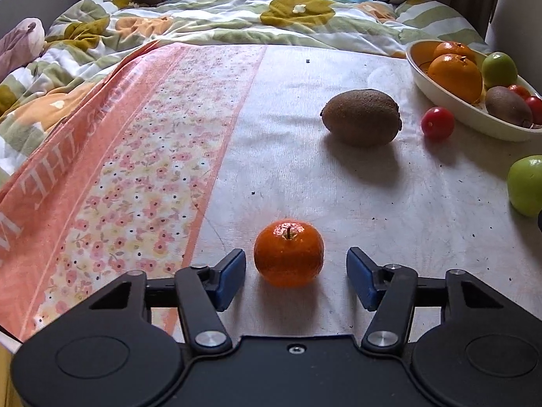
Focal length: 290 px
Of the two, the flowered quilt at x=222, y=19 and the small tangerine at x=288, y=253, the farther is the flowered quilt.
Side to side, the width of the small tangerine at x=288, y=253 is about 3.6 centimeters.
